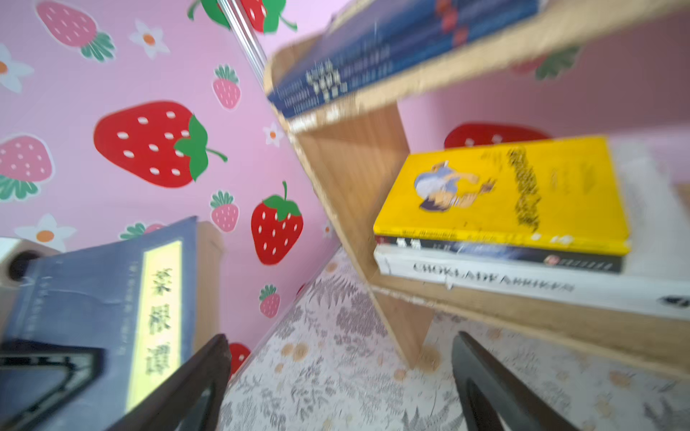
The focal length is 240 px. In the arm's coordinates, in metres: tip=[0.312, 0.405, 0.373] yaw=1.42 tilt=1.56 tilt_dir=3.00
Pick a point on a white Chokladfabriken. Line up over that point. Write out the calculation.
White Chokladfabriken: pixel (485, 281)
Going straight down, the gripper lands: below the picture
Gap right in the picture ≈ 0.100 m
Gap up in the picture ≈ 0.120 m
Picture right, in the arm's axes = (cos(yaw), sin(yaw)) = (cos(1.42), sin(1.42)) = (0.150, 0.989)
Picture up, in the arm's axes = (-sin(yaw), cos(yaw)) = (-0.989, 0.150)
Move = gap right × picture right + gap up × picture up = 0.100 × (0.150, 0.989) + 0.120 × (-0.989, 0.150) = (-0.104, 0.117) m
Target = tip + move = (0.312, 0.405) + (-0.104, 0.117) = (0.208, 0.522) m
Length of the move = √((-0.104)² + 0.117²) = 0.157 m
Already lined up (within 0.02 m)? 0.157 ≥ 0.02, so no
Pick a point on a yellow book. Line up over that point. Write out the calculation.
Yellow book: pixel (504, 194)
Going straight down, the gripper lands: below the picture
Gap right in the picture ≈ 0.149 m
Gap up in the picture ≈ 0.163 m
Picture right, in the arm's axes = (cos(yaw), sin(yaw)) = (cos(1.42), sin(1.42)) = (0.150, 0.989)
Picture up, in the arm's axes = (-sin(yaw), cos(yaw)) = (-0.989, 0.150)
Move = gap right × picture right + gap up × picture up = 0.149 × (0.150, 0.989) + 0.163 × (-0.989, 0.150) = (-0.139, 0.172) m
Target = tip + move = (0.312, 0.405) + (-0.139, 0.172) = (0.173, 0.577) m
Length of the move = √((-0.139)² + 0.172²) = 0.221 m
Already lined up (within 0.02 m)? 0.221 ≥ 0.02, so no
